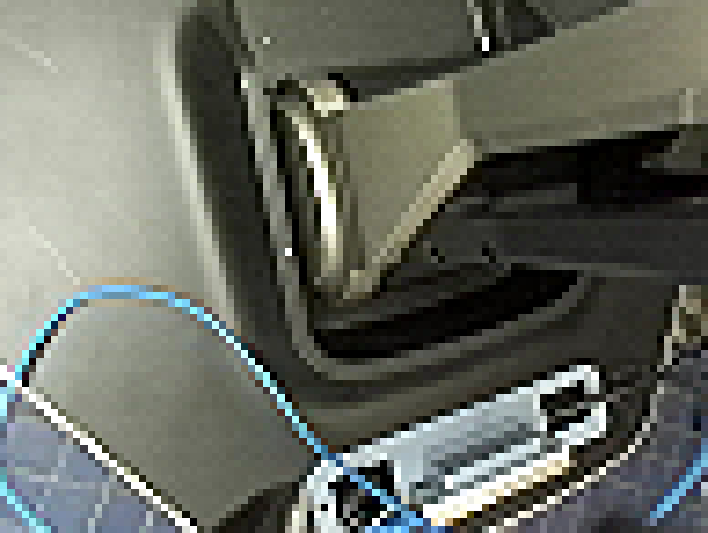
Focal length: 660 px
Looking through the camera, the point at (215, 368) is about 377 mm away.
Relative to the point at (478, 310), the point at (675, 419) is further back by 555 mm.
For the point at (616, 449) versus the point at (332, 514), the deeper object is the point at (616, 449).
